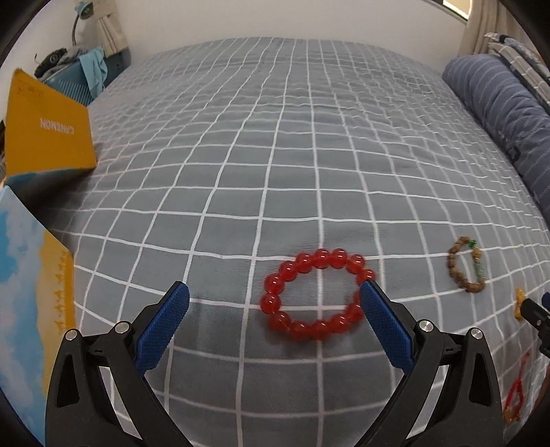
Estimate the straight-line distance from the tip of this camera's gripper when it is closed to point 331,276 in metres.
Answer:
0.043

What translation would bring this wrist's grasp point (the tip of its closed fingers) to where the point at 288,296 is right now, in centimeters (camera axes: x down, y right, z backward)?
(1.2, 1.0, -0.4)

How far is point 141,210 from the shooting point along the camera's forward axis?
181 mm

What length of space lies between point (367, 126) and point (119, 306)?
37.8 centimetres

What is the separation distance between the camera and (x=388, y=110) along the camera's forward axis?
328 millimetres

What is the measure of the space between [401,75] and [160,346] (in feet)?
2.735

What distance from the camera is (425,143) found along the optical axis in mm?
263

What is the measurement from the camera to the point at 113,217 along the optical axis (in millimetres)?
175

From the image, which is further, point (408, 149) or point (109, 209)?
point (408, 149)

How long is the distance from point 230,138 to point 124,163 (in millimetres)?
160

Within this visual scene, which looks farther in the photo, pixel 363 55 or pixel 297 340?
pixel 363 55

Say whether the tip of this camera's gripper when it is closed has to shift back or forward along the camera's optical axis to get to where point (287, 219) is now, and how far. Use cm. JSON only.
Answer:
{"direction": "forward", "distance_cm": 4.1}

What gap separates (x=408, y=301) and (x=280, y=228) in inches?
4.53

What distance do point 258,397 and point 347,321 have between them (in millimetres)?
73

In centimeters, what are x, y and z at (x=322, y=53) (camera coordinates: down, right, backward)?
(-56.9, 16.2, -51.4)

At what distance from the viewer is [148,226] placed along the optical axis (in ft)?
0.554

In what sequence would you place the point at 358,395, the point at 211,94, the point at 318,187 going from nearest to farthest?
the point at 358,395
the point at 318,187
the point at 211,94

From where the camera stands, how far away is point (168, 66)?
0.537 m

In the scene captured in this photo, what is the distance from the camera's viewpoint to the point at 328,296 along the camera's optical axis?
13.4cm

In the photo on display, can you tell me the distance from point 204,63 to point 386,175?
0.667 m

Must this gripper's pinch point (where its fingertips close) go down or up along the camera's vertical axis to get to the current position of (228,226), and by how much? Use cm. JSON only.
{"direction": "up", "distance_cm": 3.5}

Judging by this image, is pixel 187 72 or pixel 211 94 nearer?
pixel 211 94

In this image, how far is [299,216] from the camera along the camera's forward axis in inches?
6.84

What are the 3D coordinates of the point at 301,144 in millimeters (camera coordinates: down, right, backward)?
(-97, 34, -240)

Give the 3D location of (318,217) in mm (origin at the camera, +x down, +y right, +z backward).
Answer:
(-7, 37, -173)

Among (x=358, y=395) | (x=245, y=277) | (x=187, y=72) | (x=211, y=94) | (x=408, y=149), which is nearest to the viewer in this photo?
(x=358, y=395)

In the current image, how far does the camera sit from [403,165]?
0.221 m
